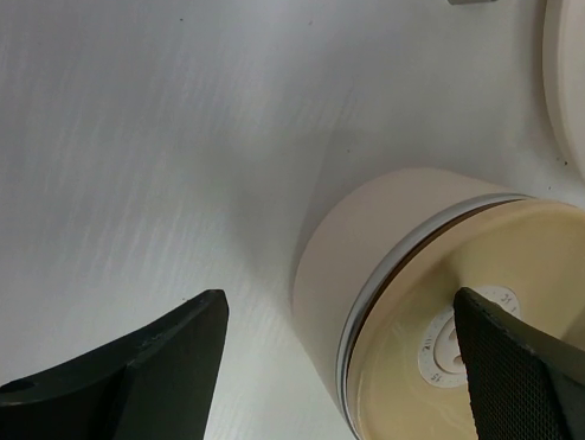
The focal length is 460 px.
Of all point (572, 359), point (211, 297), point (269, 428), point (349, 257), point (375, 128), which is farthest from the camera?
point (269, 428)

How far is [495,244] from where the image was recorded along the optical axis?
0.456 ft

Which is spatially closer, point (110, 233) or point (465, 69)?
point (110, 233)

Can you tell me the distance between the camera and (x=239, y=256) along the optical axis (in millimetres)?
195

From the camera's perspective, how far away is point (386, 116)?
7.71 inches

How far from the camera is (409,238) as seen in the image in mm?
142

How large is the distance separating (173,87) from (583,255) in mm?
156

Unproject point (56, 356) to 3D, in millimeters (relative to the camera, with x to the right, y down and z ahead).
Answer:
(-91, 53, 184)

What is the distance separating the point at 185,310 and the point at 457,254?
0.080 meters

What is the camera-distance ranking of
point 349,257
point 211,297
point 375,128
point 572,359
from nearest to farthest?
point 572,359 → point 211,297 → point 349,257 → point 375,128

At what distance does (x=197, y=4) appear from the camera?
16.3cm

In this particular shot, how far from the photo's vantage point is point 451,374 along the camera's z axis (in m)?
0.158

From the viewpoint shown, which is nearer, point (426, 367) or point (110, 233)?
point (426, 367)

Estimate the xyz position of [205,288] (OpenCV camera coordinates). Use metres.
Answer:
(-0.036, 0.029, 0.194)

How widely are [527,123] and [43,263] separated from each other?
0.219 m

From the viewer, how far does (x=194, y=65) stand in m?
0.168

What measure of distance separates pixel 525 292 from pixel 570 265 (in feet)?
0.064

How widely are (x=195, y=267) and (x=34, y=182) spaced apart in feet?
0.208

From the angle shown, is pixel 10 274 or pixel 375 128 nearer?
pixel 10 274

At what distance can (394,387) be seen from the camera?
14.9cm

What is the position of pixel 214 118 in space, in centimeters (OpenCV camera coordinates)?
(-2.8, -3.7, 17.5)

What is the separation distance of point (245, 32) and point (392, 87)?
0.209 feet

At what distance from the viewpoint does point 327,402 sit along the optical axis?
23.3cm
